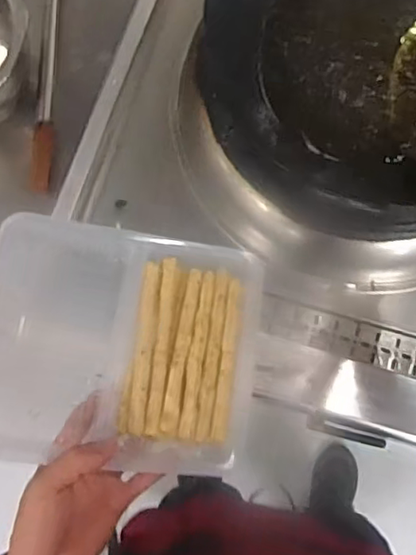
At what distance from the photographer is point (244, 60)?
74.9 cm

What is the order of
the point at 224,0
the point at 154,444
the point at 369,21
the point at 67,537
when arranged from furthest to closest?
the point at 369,21 > the point at 224,0 > the point at 154,444 > the point at 67,537

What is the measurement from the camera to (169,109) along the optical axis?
94.5cm

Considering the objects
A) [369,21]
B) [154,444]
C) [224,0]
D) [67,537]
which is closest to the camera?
[67,537]

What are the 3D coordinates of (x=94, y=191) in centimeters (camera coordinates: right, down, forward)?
(-16.5, -12.9, 90.1)

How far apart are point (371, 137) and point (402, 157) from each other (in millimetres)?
49

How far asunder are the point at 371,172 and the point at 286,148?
0.378 feet

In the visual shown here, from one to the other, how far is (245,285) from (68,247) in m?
0.164

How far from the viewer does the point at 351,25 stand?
0.807 meters

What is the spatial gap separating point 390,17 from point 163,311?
55.4 cm

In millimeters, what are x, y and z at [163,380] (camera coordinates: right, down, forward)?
(-37, 87, 533)

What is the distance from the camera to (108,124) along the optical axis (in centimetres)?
89.0

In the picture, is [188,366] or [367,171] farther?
[367,171]

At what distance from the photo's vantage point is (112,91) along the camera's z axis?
2.850 ft

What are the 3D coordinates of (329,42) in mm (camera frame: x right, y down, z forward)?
(166, -321, 798)

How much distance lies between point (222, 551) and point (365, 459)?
117.1cm

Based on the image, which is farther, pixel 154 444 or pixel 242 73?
pixel 242 73

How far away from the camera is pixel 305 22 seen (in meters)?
0.799

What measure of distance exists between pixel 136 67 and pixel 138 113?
70 mm

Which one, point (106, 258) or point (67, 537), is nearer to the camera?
point (67, 537)

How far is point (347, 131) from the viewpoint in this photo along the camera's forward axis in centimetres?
77.2

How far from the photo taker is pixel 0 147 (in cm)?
89.9

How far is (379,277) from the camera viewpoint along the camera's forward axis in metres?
0.877
